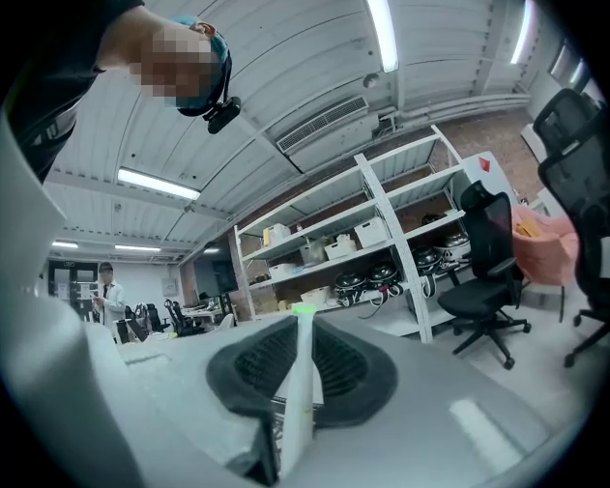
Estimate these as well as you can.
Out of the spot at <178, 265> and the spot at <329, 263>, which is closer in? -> The spot at <329, 263>.
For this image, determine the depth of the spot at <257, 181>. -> Approx. 263 cm.
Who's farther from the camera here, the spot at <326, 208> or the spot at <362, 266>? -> The spot at <326, 208>.
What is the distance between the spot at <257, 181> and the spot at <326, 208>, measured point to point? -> Approx. 147 cm.
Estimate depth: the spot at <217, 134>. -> Approx. 146 cm.
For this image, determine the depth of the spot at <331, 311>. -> Approx. 203 cm.
